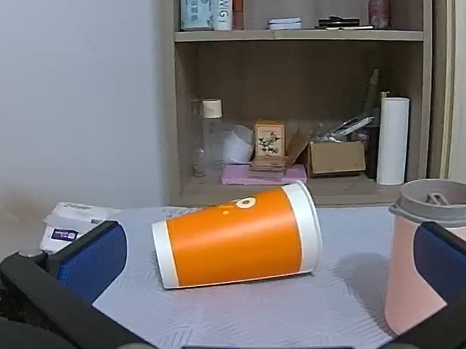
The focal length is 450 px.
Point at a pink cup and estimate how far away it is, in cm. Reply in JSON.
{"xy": [404, 310], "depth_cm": 28.5}
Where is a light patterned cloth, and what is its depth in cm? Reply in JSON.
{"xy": [327, 307], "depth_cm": 34.0}
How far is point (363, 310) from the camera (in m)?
0.334
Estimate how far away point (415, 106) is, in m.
0.840
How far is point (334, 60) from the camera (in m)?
1.057
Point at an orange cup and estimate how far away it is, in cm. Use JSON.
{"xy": [267, 233], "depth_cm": 35.8}
